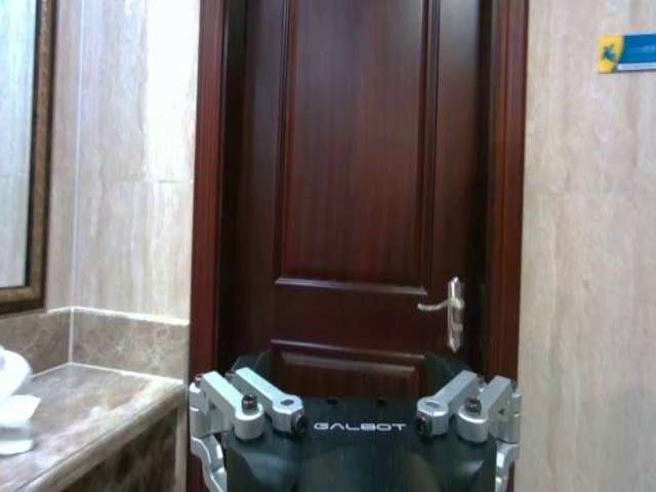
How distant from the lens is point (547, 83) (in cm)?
76.0

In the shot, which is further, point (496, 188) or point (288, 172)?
point (288, 172)

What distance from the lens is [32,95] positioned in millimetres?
813

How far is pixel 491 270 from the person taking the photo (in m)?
0.759

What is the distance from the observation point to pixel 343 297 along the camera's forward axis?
3.008 feet

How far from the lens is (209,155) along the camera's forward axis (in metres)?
0.862

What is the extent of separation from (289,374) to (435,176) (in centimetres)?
56.7

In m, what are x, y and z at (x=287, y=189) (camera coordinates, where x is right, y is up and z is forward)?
(-0.129, 0.133, 0.946)

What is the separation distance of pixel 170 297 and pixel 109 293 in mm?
191

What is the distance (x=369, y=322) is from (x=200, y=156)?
55.2 cm

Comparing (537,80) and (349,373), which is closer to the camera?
(537,80)

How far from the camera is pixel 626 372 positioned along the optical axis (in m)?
0.715

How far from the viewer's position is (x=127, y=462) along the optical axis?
721 mm

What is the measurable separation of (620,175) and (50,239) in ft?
4.553

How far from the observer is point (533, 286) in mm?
750

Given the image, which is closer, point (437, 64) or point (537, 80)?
point (537, 80)

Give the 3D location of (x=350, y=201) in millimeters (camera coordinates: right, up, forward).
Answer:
(46, 103, 916)

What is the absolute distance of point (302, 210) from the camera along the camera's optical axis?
3.079 ft

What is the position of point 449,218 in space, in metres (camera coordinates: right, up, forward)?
(0.302, 0.064, 0.867)

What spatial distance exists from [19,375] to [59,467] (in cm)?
20.4

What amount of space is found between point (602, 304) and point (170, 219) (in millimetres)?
1055
